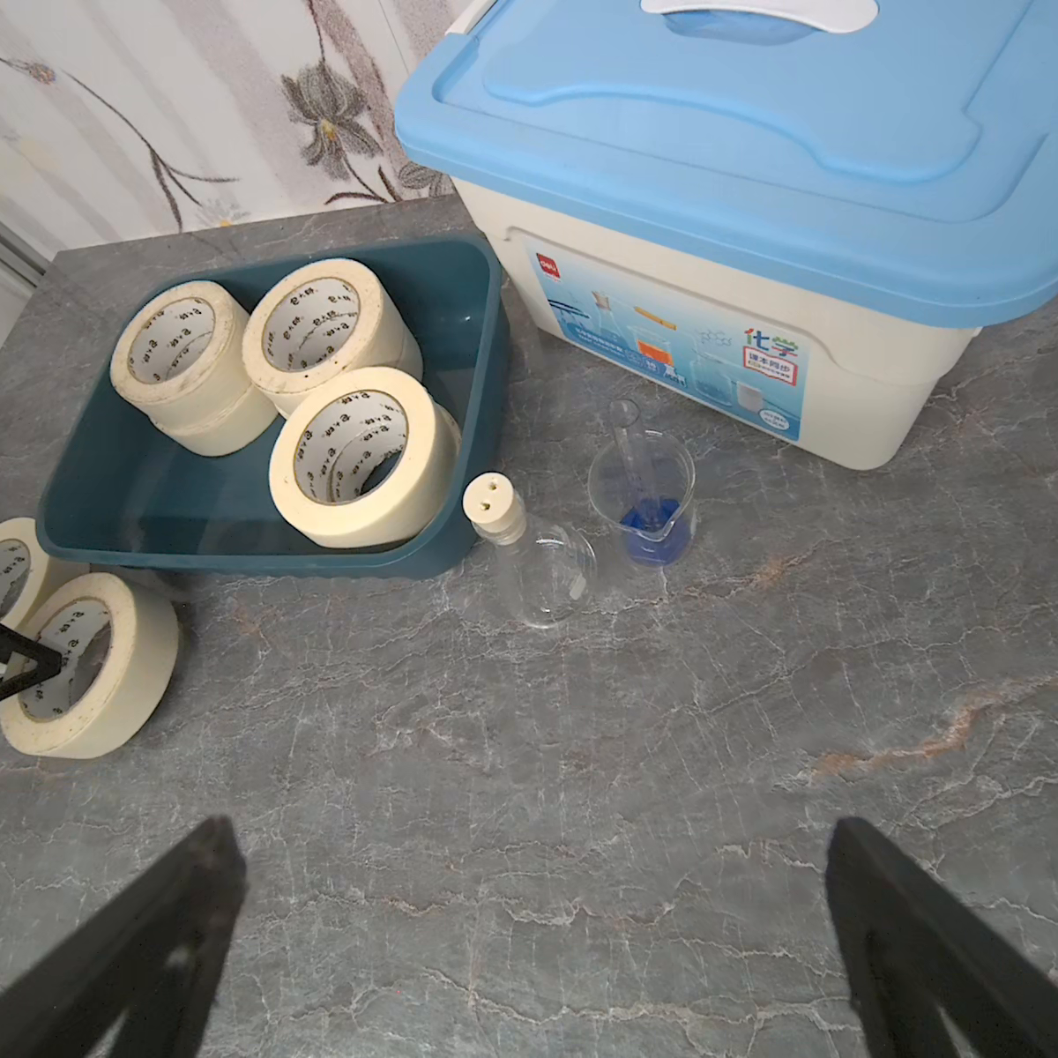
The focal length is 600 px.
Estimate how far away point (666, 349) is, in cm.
36.5
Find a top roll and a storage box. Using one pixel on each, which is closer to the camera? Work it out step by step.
Top roll: at (324, 328), depth ≈ 47.1 cm
Storage box: at (764, 204), depth ≈ 23.2 cm
Depths: 23.2 < 47.1
Answer: storage box
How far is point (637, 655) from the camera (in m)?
0.36
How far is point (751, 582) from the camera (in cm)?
35.5
